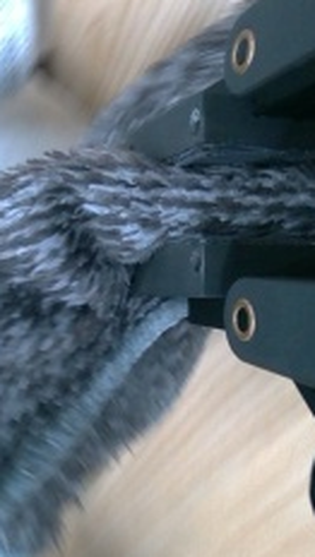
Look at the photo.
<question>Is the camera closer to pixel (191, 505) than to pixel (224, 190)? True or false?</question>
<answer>False</answer>
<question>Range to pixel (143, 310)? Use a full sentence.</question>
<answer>In camera coordinates, pixel (143, 310) has a depth of 9.7 cm.</answer>
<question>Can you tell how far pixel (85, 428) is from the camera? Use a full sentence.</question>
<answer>The z-distance from the camera to pixel (85, 428) is 9.7 cm.</answer>
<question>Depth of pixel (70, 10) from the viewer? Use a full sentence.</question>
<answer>Pixel (70, 10) appears at a camera distance of 22.5 cm.</answer>
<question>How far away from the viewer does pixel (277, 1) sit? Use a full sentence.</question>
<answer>The camera sees pixel (277, 1) at a depth of 6.4 cm.</answer>
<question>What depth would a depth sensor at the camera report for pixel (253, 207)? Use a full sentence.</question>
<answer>In camera coordinates, pixel (253, 207) has a depth of 8.1 cm.</answer>
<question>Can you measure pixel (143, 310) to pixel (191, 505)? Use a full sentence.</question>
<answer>A string stretched from pixel (143, 310) to pixel (191, 505) would measure 20.7 cm.</answer>
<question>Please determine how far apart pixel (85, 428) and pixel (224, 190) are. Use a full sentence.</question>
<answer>The straight-line distance between pixel (85, 428) and pixel (224, 190) is 5.0 cm.</answer>
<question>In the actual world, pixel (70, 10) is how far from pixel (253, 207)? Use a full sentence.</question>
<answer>Pixel (70, 10) and pixel (253, 207) sit about 18.8 cm from each other.</answer>
